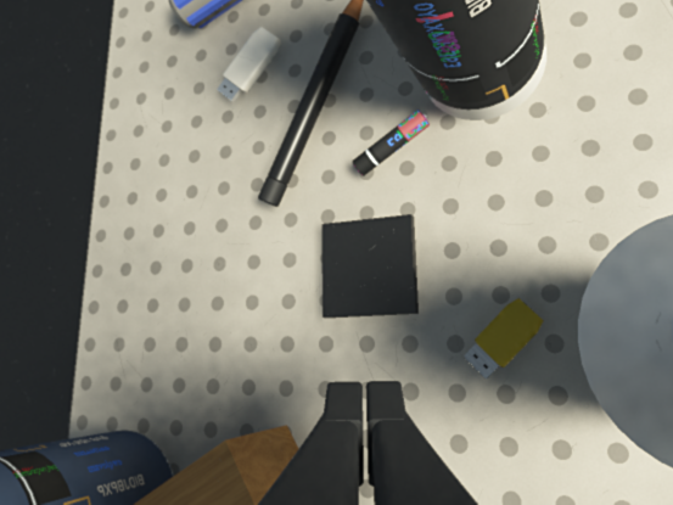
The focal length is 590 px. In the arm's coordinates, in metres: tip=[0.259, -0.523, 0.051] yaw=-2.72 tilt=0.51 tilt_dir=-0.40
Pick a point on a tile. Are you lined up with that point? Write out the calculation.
Tile: pixel (369, 268)
Going straight down, the gripper lands at: (454, 386)
Gap right in the picture ≈ -0.039 m
Gap up in the picture ≈ 0.057 m
Picture right, in the arm's axes = (cos(yaw), sin(yaw)) = (cos(-2.72), sin(-2.72)) = (-0.912, -0.409)
Picture up, in the arm's axes = (-sin(yaw), cos(yaw)) = (0.409, -0.912)
Move = gap right * picture right + gap up * picture up = -0.039 * (-0.912, -0.409) + 0.057 * (0.409, -0.912) = (0.059, -0.036) m
New position = tip + move = (0.259, -0.523) + (0.059, -0.036) = (0.318, -0.559) m
Distance to move = sqrt(0.059^2 + (-0.036)^2) = 0.069 m
Lined up (within 0.02 m)? 0.069 >= 0.02, so no
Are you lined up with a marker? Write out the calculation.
Marker: pixel (312, 102)
Going straight down, the gripper lands at: (454, 386)
Gap right in the picture ≈ -0.068 m
Gap up in the picture ≈ 0.150 m
Picture right, in the arm's axes = (cos(yaw), sin(yaw)) = (cos(-2.72), sin(-2.72)) = (-0.912, -0.409)
Picture up, in the arm's axes = (-sin(yaw), cos(yaw)) = (0.409, -0.912)
Move = gap right * picture right + gap up * picture up = -0.068 * (-0.912, -0.409) + 0.150 * (0.409, -0.912) = (0.123, -0.109) m
New position = tip + move = (0.259, -0.523) + (0.123, -0.109) = (0.382, -0.632) m
Distance to move = sqrt(0.123^2 + (-0.109)^2) = 0.164 m
Lined up (within 0.02 m)? 0.164 >= 0.02, so no
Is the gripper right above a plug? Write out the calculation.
Plug: pixel (504, 337)
Going straight down, the gripper lands at: (454, 386)
Gap right in the picture ≈ 0.026 m
Gap up in the picture ≈ 0.021 m
Picture right, in the arm's axes = (cos(yaw), sin(yaw)) = (cos(-2.72), sin(-2.72)) = (-0.912, -0.409)
Picture up, in the arm's axes = (-sin(yaw), cos(yaw)) = (0.409, -0.912)
Move = gap right * picture right + gap up * picture up = 0.026 * (-0.912, -0.409) + 0.021 * (0.409, -0.912) = (-0.015, -0.030) m
New position = tip + move = (0.259, -0.523) + (-0.015, -0.030) = (0.244, -0.553) m
Distance to move = sqrt((-0.015)^2 + (-0.030)^2) = 0.034 m
Lined up (within 0.02 m)? 0.034 >= 0.02, so no
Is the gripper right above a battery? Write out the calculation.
Battery: pixel (391, 142)
Going straight down, the gripper lands at: (454, 386)
Gap right in the picture ≈ -0.024 m
Gap up in the picture ≈ 0.120 m
Picture right, in the arm's axes = (cos(yaw), sin(yaw)) = (cos(-2.72), sin(-2.72)) = (-0.912, -0.409)
Picture up, in the arm's axes = (-sin(yaw), cos(yaw)) = (0.409, -0.912)
Move = gap right * picture right + gap up * picture up = -0.024 * (-0.912, -0.409) + 0.120 * (0.409, -0.912) = (0.071, -0.100) m
New position = tip + move = (0.259, -0.523) + (0.071, -0.100) = (0.330, -0.623) m
Distance to move = sqrt(0.071^2 + (-0.100)^2) = 0.123 m
Lined up (within 0.02 m)? 0.123 >= 0.02, so no
